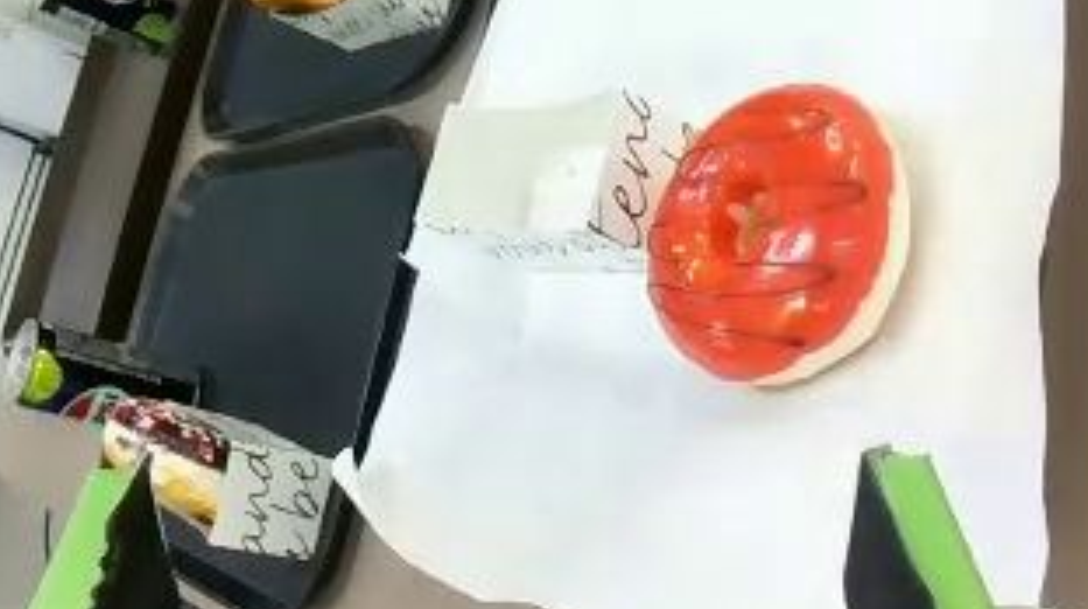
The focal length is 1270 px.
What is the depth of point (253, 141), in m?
0.813
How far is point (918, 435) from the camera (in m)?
0.316
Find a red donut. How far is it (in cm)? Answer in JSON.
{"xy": [778, 229], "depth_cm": 36.2}
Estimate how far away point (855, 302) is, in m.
0.340
